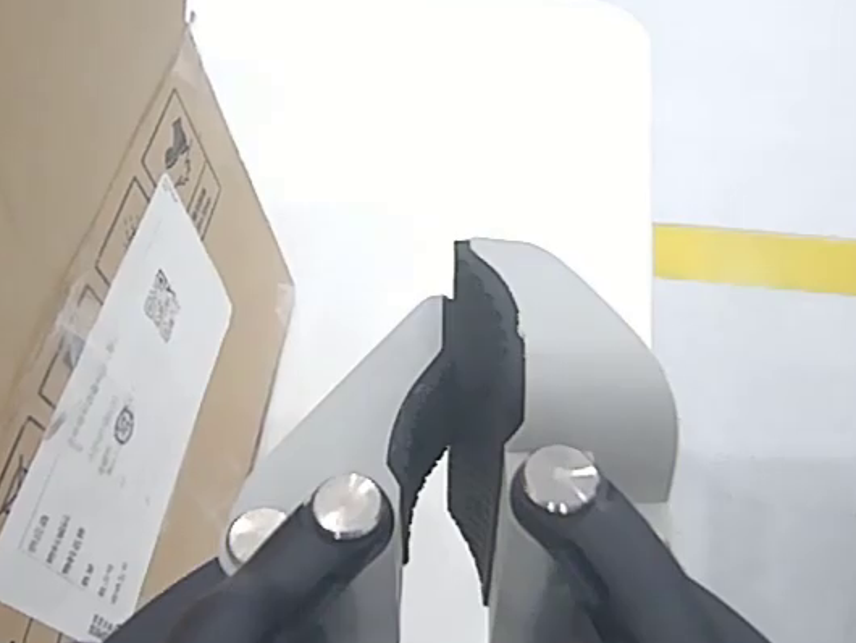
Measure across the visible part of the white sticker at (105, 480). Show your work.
Physical size ≈ 12.7 cm
Opposite edges: (43, 623), (206, 253)
Size in the image = sqrt((206 - 43)^2 + (623 - 253)^2) = 404 px
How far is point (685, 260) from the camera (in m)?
1.129
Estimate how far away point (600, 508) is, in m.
0.085
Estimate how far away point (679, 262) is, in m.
1.130
